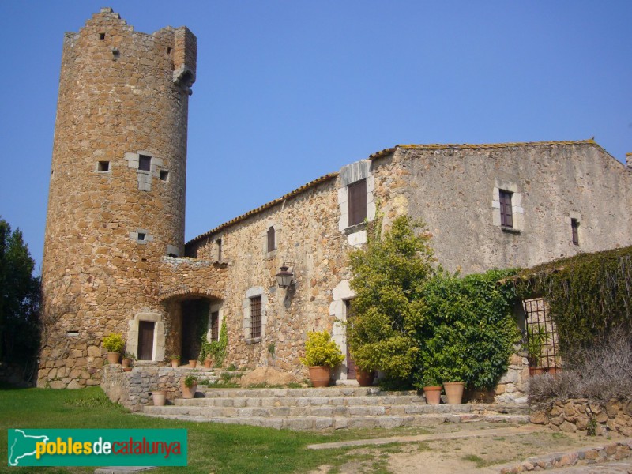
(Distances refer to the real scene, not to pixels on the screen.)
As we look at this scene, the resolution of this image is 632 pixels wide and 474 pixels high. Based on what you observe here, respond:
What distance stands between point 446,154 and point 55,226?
12113 millimetres

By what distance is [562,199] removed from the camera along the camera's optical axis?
1664cm

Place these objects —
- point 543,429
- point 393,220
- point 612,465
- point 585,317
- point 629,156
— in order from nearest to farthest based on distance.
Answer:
point 612,465, point 543,429, point 585,317, point 393,220, point 629,156

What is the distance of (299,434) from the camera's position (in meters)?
9.88

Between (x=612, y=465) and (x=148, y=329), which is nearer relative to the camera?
(x=612, y=465)

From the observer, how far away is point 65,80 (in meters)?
20.9

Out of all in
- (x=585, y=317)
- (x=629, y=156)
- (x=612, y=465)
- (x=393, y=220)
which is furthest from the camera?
(x=629, y=156)

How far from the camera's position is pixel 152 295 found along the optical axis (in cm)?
1986

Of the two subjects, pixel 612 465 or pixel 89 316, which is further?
pixel 89 316

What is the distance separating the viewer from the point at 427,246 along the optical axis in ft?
45.3

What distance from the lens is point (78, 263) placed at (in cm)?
1905

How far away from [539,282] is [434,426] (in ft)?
12.1

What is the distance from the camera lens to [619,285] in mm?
10992

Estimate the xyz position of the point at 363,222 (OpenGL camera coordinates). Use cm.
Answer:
(109, 34, -1509)

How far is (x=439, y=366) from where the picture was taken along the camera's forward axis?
508 inches

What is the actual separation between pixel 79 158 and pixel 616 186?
51.7 feet

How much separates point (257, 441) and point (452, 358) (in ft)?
16.7

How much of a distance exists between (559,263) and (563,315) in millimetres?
1133

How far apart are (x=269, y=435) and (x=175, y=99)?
14576 mm

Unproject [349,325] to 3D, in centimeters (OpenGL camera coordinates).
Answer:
(74, -193, -1422)

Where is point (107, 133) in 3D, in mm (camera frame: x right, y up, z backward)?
(-6420, 3167, -19906)

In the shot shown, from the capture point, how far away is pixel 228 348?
2012 centimetres
